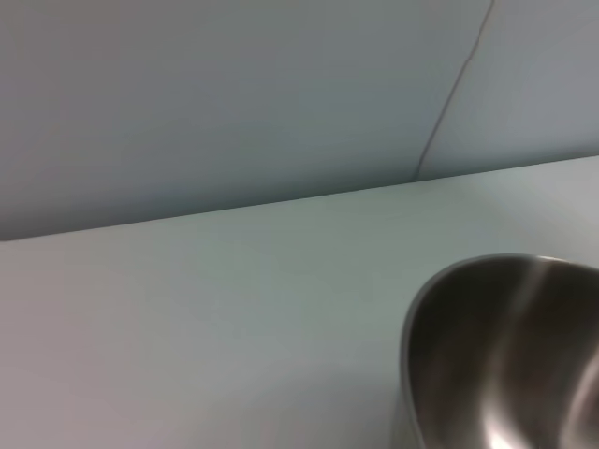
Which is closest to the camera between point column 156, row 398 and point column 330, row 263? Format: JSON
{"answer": "point column 156, row 398"}
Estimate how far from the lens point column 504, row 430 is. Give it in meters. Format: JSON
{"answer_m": 0.300}
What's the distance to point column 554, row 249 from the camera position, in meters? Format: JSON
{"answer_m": 0.492}
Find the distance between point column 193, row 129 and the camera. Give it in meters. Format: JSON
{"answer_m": 0.380}
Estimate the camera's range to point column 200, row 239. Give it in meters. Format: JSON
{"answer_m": 0.374}
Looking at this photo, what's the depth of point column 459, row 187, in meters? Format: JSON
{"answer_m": 0.544}
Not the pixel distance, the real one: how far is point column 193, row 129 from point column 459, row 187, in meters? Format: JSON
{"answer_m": 0.279}
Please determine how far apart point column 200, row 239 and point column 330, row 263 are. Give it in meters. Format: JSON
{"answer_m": 0.090}
